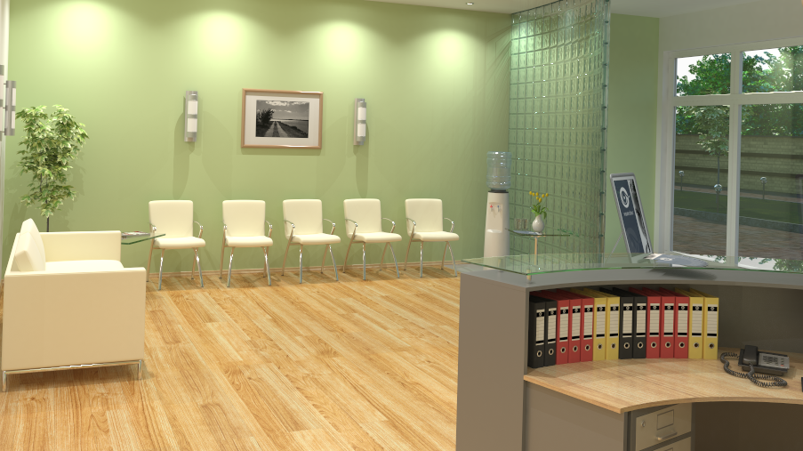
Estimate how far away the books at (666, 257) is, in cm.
386.7
